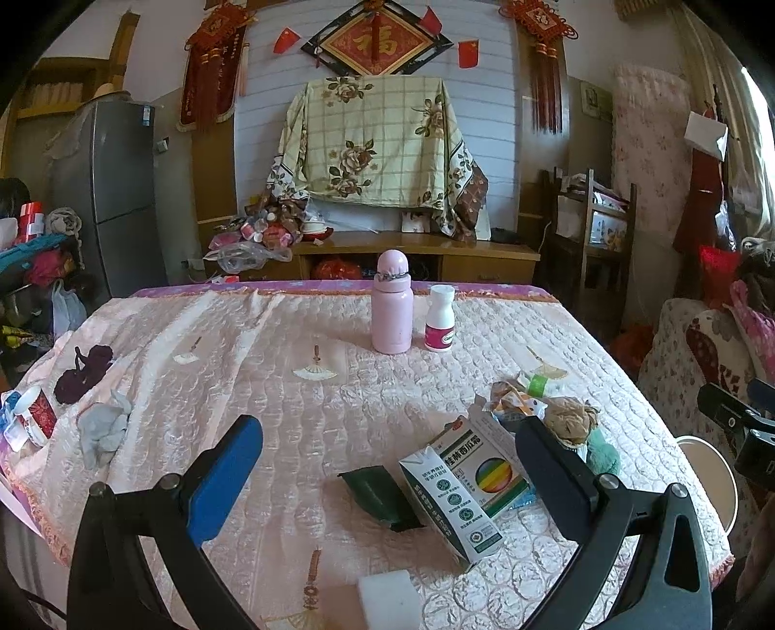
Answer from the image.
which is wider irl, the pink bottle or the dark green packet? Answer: pink bottle
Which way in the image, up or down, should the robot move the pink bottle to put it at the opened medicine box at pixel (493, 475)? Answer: down
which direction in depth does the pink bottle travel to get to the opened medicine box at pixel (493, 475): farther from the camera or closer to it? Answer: closer
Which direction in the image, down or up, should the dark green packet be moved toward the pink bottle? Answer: up
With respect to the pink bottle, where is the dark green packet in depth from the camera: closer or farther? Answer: closer
